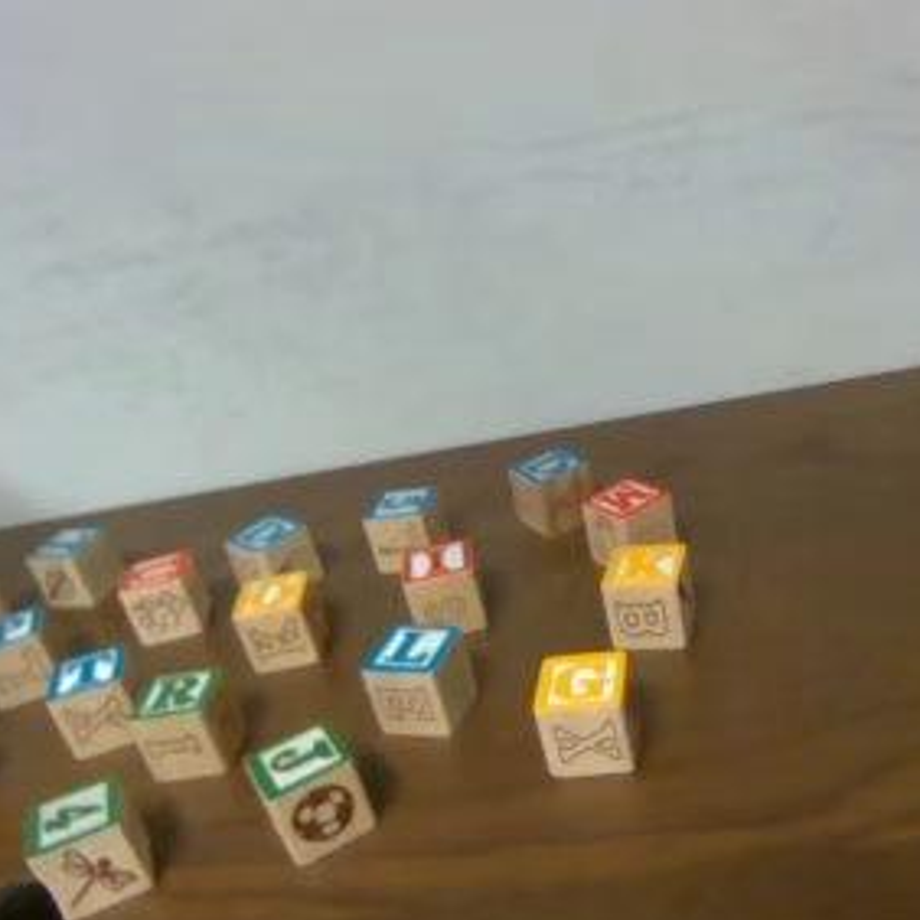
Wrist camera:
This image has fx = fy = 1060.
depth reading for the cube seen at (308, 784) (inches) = 13.4
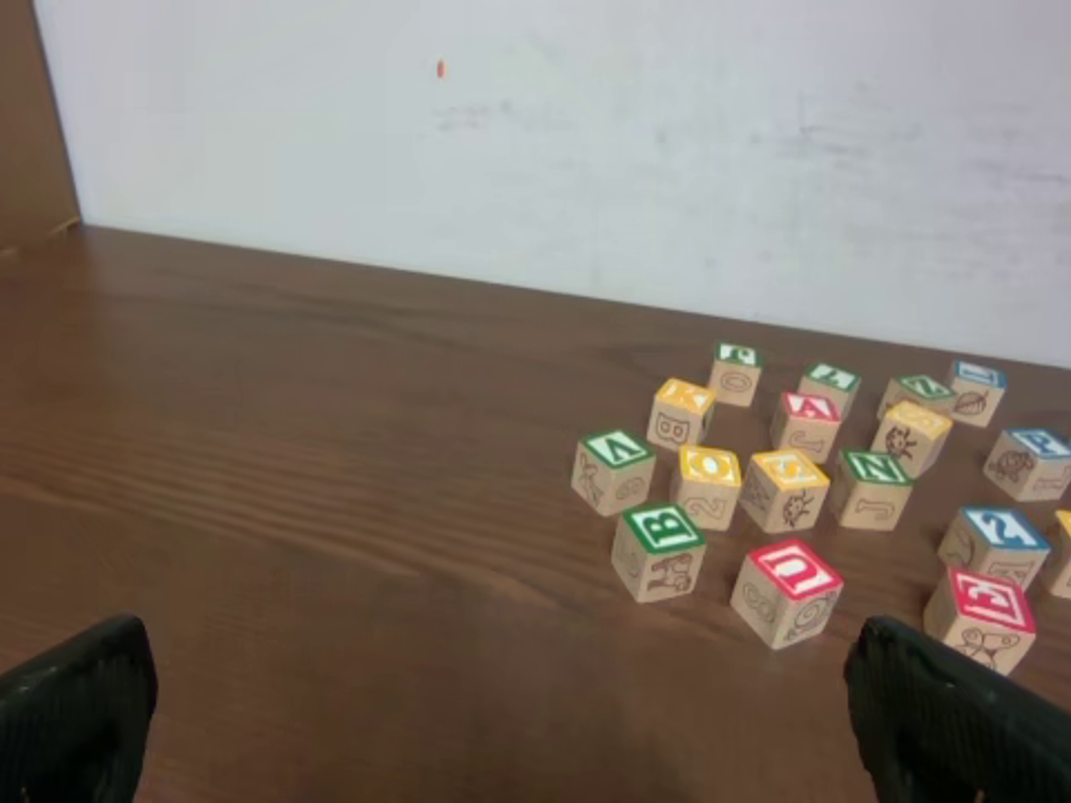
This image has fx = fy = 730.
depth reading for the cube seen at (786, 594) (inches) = 11.6
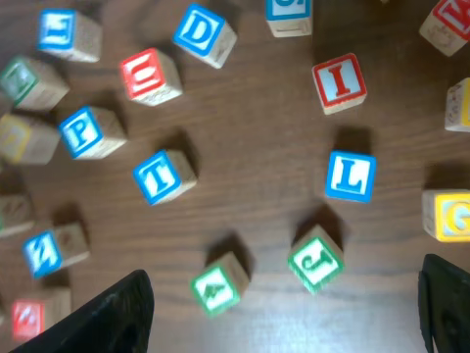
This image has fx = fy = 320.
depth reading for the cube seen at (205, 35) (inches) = 8.8
